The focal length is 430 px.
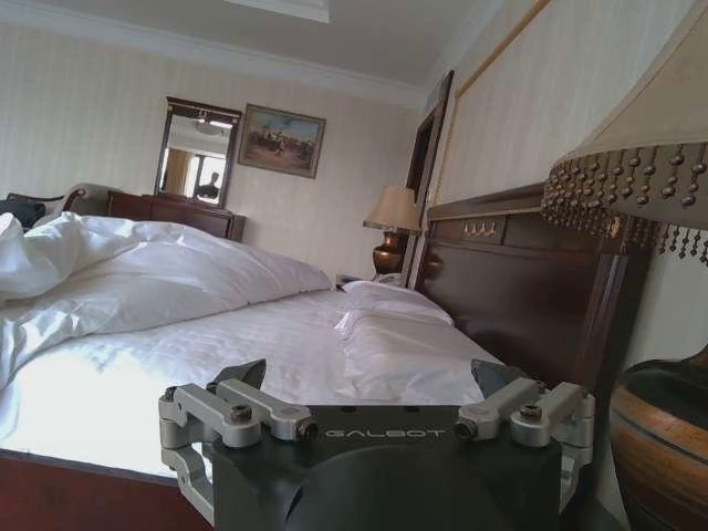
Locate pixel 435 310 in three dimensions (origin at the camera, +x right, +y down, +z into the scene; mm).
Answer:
(377, 183, 1882)

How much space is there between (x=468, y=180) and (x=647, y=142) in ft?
6.622

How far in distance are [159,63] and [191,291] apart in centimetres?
385.0

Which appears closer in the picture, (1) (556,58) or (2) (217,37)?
(1) (556,58)

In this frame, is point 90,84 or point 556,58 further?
point 90,84

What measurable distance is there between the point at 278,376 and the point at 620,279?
2.484ft

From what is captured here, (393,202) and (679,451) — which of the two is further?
(393,202)

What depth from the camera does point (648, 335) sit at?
0.831 metres

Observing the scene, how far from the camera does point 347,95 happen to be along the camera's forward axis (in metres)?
4.347

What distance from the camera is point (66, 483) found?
862mm

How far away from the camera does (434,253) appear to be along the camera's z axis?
2.482 m

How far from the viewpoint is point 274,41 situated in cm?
390.8

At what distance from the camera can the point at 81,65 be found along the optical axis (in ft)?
13.899

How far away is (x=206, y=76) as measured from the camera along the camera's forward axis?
4.288 metres

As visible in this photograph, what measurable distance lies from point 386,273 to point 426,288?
2.338ft

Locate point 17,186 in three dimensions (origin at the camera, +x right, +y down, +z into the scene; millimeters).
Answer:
(-3340, -825, 4322)

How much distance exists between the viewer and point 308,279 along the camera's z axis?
2.098m

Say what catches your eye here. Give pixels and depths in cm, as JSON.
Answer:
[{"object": "bed", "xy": [167, 366], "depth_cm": 94.6}]
